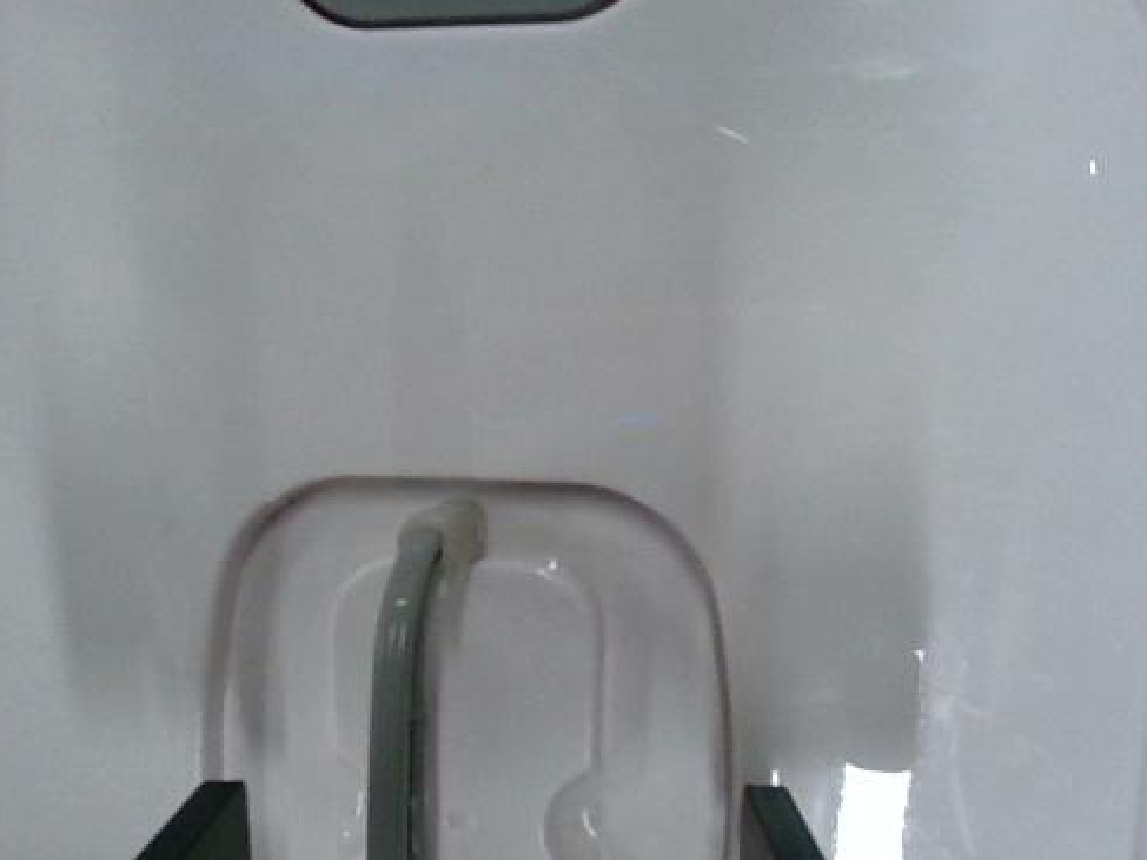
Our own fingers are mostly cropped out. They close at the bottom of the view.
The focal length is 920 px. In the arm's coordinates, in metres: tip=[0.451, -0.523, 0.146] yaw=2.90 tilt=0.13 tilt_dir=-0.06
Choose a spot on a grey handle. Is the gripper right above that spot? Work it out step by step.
Grey handle: pixel (403, 722)
Spot straight below the gripper: (494, 840)
Gap right in the image ≈ -0.014 m
Gap up in the image ≈ 0.024 m
Image right, in the arm's axes = (cos(yaw), sin(yaw)) = (cos(2.90), sin(2.90)) = (-0.971, 0.239)
Image up, in the arm's axes = (-sin(yaw), cos(yaw)) = (-0.239, -0.971)
Move = gap right * image right + gap up * image up = -0.014 * (-0.971, 0.239) + 0.024 * (-0.239, -0.971) = (0.008, -0.027) m
Goal = tip + move = (0.451, -0.523) + (0.008, -0.027) = (0.459, -0.550) m
Distance to move = sqrt(0.008^2 + (-0.027)^2) = 0.028 m
Lined up (within 0.02 m)? 0.028 >= 0.02, so no
